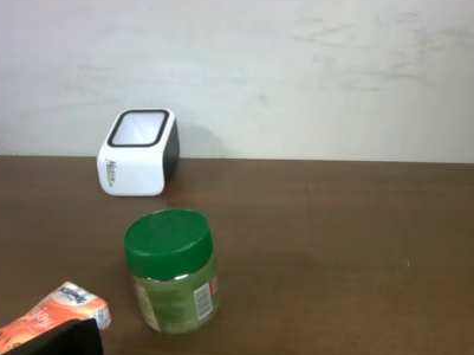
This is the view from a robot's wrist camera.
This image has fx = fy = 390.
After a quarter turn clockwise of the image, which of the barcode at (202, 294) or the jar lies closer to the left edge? the barcode
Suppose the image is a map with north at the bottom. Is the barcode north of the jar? yes
